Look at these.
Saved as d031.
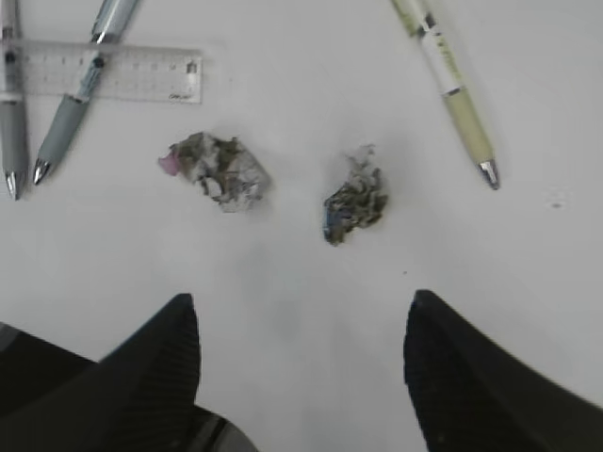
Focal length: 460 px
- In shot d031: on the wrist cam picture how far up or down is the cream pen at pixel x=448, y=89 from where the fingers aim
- Up 31 mm
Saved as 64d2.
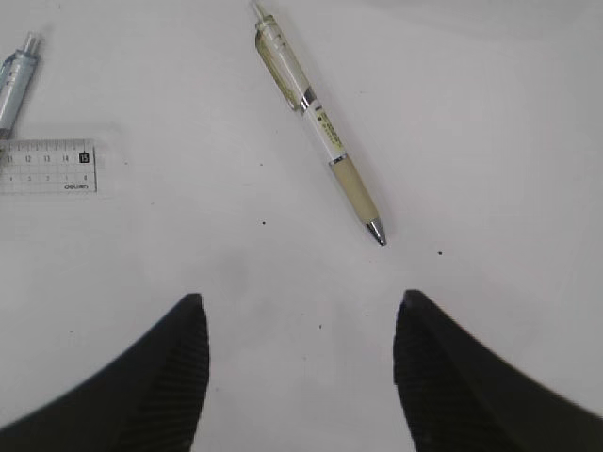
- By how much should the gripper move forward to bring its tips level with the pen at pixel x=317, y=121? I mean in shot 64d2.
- 143 mm
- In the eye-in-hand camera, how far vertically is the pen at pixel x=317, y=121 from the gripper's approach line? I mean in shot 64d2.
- Up 14 mm
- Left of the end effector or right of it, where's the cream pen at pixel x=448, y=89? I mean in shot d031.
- Right
